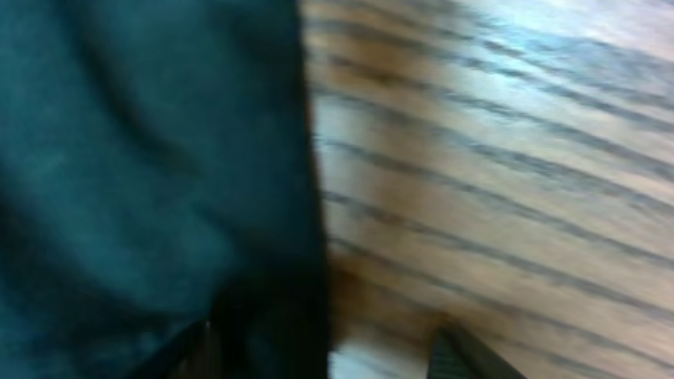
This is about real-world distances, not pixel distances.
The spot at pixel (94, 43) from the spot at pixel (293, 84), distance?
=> In the real scene, the spot at pixel (94, 43) and the spot at pixel (293, 84) are separated by 1.5 inches, point to point.
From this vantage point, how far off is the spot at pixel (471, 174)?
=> From where the picture was taken, the spot at pixel (471, 174) is about 3.7 inches away.
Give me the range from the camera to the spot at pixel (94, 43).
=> Looking through the camera, the spot at pixel (94, 43) is about 3.5 inches away.
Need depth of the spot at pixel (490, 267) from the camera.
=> Measured from the camera, the spot at pixel (490, 267) is 3.8 inches away.
